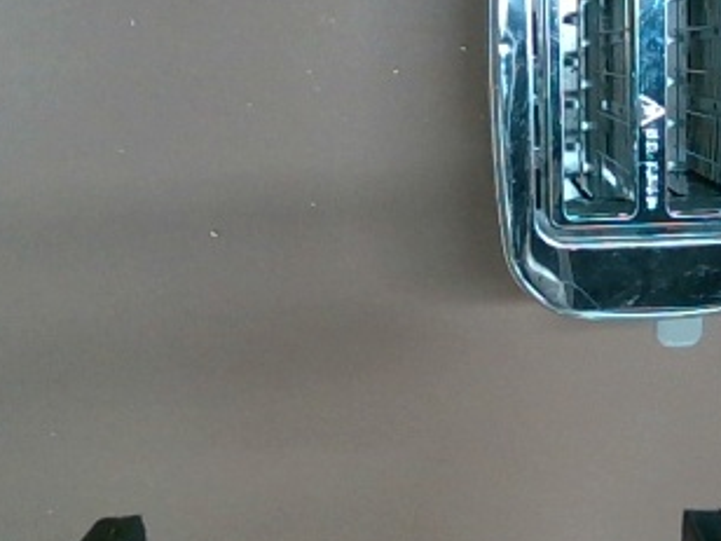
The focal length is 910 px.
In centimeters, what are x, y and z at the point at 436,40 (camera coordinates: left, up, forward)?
(-5.2, 15.6, 60.7)

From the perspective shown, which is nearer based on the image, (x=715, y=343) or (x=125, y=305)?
(x=715, y=343)

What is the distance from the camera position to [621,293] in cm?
45.7

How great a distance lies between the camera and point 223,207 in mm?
652

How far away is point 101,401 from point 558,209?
1.307 ft

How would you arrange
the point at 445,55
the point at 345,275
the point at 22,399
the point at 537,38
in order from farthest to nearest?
the point at 22,399, the point at 345,275, the point at 445,55, the point at 537,38

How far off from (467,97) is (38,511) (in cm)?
44.4

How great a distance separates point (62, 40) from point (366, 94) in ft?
0.692

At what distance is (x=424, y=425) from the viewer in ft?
2.211

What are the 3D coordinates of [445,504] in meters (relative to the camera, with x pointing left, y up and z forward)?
(-0.065, -0.174, 0.687)

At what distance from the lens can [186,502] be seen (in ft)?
2.326

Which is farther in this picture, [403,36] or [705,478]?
[705,478]

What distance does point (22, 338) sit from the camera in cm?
69.3

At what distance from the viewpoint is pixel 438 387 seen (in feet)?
2.185

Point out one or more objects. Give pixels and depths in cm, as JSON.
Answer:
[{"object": "toaster", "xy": [651, 92], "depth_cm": 43.4}]

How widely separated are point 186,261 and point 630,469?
358 mm

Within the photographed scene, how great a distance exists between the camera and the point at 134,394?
69.3 cm

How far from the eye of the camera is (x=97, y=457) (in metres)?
0.708
